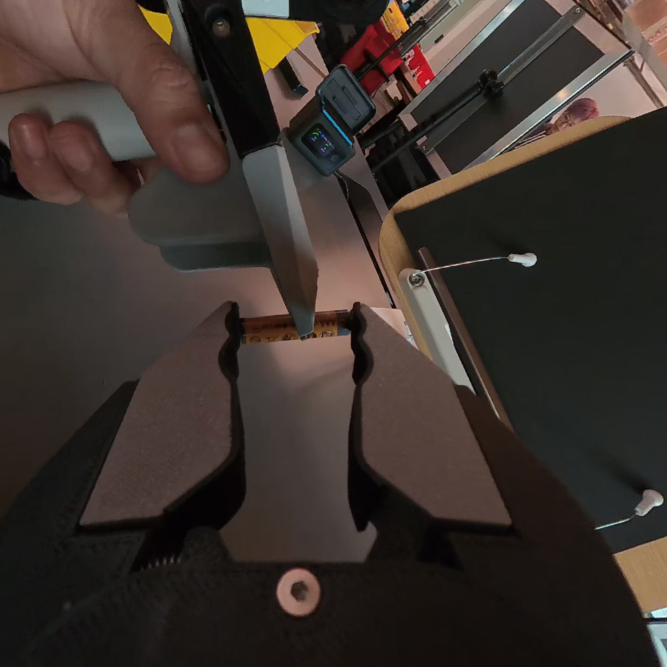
Question: closest to cam between the surface at 321,551 and the surface at 210,165?
Answer: The surface at 210,165

Question: closer one? the surface at 649,16 / the surface at 130,387
Answer: The surface at 130,387

Question: Let me check the distance from the surface at 138,86 to the surface at 130,387. Answer in mm.
Answer: 94 millimeters

